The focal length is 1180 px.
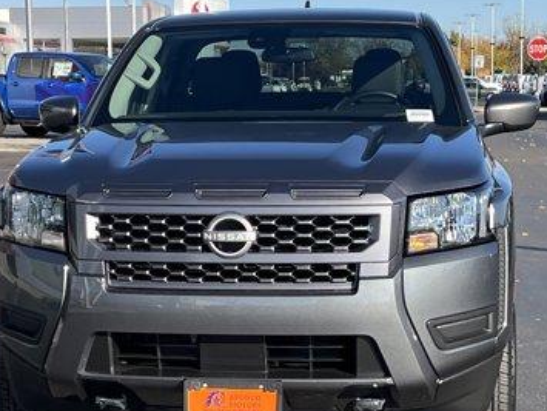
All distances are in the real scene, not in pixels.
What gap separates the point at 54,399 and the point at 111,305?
0.45 metres

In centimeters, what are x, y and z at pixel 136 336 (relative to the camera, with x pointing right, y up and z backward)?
(-45, -43, -383)

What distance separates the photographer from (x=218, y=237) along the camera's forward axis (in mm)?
3730

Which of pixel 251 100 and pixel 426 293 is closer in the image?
pixel 426 293

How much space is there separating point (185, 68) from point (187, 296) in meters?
2.03

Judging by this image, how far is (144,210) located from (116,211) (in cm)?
10

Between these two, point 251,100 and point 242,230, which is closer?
point 242,230

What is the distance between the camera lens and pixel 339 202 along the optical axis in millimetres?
3733

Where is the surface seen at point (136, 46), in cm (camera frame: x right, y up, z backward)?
(-66, 77, -571)

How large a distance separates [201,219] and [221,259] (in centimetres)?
15

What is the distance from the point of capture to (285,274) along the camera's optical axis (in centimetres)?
374

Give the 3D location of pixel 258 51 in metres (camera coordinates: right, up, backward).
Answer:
(-0.07, 0.71, -5.47)

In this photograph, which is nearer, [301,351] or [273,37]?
[301,351]

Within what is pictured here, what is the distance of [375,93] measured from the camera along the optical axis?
17.1 ft

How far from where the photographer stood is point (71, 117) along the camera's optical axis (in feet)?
18.8

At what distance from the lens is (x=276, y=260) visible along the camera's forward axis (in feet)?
12.2

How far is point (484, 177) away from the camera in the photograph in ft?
13.3

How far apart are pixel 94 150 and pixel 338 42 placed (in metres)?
1.65

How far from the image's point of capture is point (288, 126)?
474 centimetres

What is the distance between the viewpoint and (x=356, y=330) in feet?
12.1

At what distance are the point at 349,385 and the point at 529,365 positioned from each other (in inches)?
115
